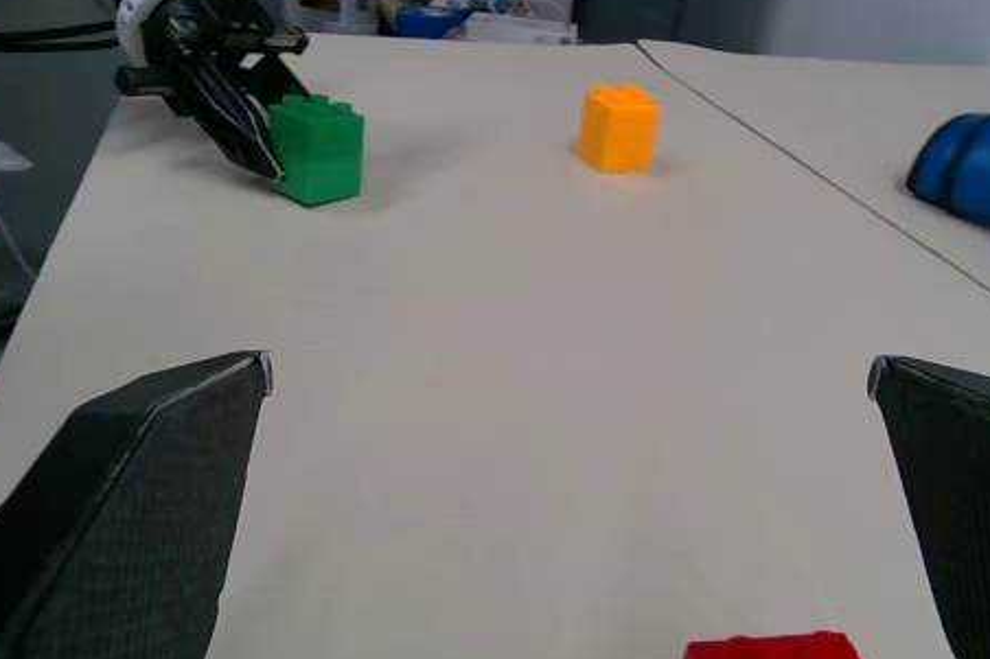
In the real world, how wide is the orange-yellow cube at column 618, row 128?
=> ~0.040 m
